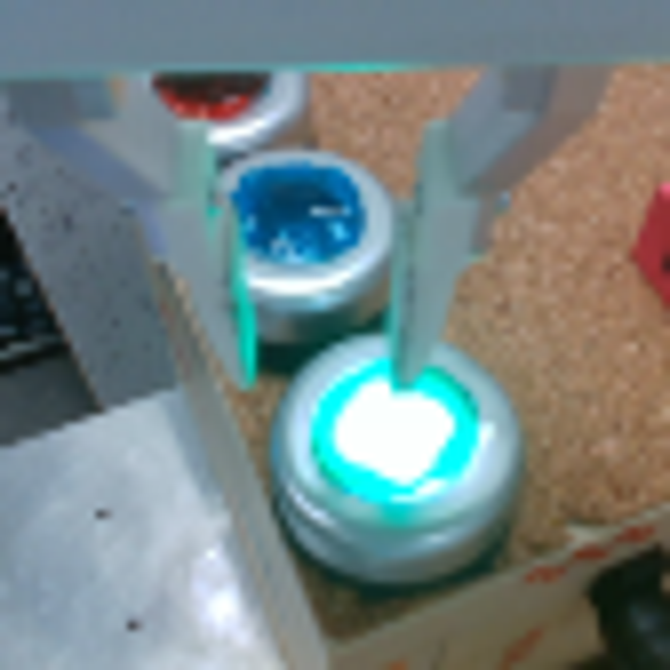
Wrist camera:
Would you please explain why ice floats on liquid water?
Ice floats because it is less dense than liquid water.
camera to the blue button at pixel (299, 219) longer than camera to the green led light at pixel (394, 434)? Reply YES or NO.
YES
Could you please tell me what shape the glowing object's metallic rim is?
Round, like a ring
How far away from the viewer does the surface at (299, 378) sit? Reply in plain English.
The surface at (299, 378) lies at roughly 23.6 centimeters from the camera.
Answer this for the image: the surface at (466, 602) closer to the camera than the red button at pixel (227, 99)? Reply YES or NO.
YES
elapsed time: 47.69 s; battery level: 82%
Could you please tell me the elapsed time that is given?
47.69 s
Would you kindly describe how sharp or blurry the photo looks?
Rather blurry and low resolution
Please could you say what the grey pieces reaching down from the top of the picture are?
Gripper fingers
